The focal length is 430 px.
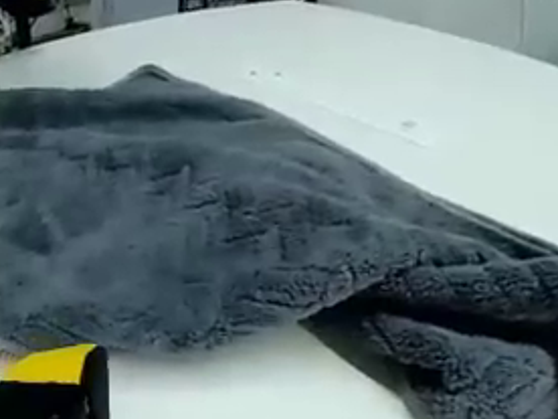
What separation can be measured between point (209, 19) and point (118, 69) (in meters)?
0.382

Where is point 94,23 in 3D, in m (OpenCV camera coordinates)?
(-1.406, -1.295, 2.702)

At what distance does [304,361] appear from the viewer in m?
0.208

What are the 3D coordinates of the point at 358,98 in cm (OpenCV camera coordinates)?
(9.7, -13.6, 50.1)

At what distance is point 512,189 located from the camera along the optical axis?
1.105 ft

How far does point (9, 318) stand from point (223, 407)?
0.413 ft

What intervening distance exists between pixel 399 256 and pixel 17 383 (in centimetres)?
17.0

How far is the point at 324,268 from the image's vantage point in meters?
0.206

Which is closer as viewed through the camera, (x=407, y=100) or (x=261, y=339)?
(x=261, y=339)

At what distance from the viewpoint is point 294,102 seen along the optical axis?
48.4 centimetres

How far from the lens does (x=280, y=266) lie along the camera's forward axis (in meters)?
0.215

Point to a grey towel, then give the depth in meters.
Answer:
(235, 239), 0.238 meters

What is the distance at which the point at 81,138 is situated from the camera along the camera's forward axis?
0.349m

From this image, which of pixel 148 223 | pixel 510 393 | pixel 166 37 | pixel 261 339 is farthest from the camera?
pixel 166 37

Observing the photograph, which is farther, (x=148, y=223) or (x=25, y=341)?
(x=148, y=223)

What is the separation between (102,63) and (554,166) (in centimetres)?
64.5

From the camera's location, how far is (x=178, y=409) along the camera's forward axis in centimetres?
18.3

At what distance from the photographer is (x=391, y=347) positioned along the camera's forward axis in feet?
0.636
